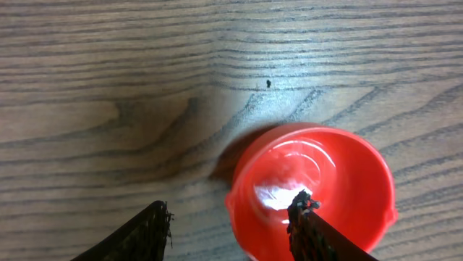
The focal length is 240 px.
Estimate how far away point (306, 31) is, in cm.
11.6
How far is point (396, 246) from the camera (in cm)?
12.7
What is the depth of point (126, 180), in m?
0.118
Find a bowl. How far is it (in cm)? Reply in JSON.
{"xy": [309, 156], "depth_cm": 11.3}
